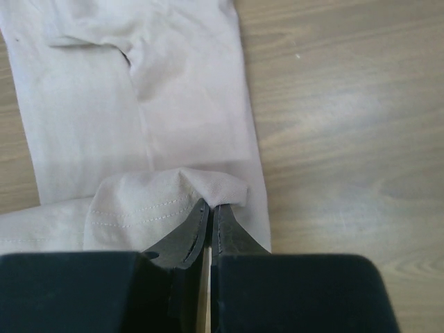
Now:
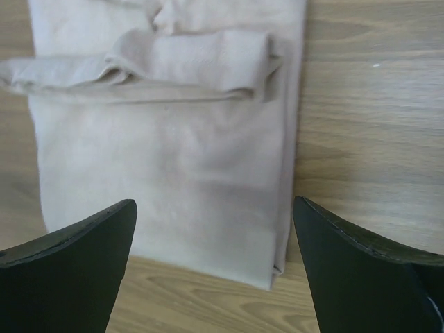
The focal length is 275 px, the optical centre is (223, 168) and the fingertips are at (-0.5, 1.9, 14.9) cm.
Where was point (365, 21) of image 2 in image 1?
[282, 30]
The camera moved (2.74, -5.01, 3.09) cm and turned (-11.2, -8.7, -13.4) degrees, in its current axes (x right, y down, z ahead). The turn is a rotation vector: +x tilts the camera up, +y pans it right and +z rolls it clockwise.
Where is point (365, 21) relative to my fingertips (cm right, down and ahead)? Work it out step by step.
Same point in image 1: (282, 30)
Lens distortion: small
With the camera's turn undone = (282, 30) rotated by (11.2, 8.7, 13.4) degrees = (382, -29)
Disparity in y = -29 - 21 = -50 px
Pixels from centre = -29 - 168 = -197 px
Depth = (focal length × move down - pixels from centre × move ahead) / disparity = (275 × (-5.01) - (-197) × 3.09) / (-50) = (-1377.75 - (-608.73)) / (-50) = -769.02 / (-50) = 15.4 cm
Right of the camera ≈ 8.1 cm
Down from the camera ≈ -8.4 cm
Offset = (right, down, depth) - fingertips = (8.1, -8.4, 15.4) - (-0.5, 1.9, 14.9) = (8.6, -10.3, 0.5) cm
Between the fingers? no
